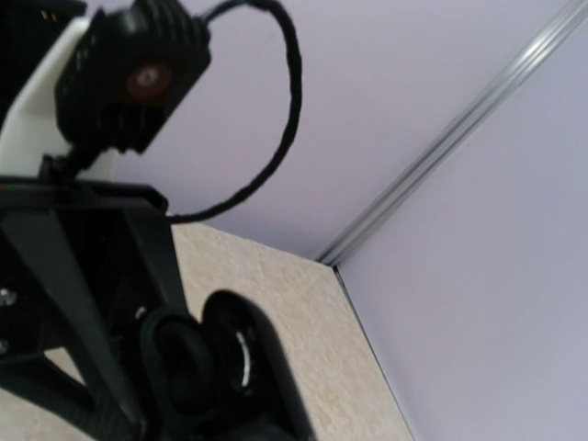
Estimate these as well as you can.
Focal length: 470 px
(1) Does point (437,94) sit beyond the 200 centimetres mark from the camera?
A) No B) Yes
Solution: A
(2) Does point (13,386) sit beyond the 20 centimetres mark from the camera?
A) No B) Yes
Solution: A
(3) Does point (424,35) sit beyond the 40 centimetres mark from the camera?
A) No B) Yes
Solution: B
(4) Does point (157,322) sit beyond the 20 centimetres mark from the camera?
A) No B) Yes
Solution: A
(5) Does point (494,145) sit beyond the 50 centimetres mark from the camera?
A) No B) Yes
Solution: B
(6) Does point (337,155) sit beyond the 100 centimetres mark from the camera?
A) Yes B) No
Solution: B
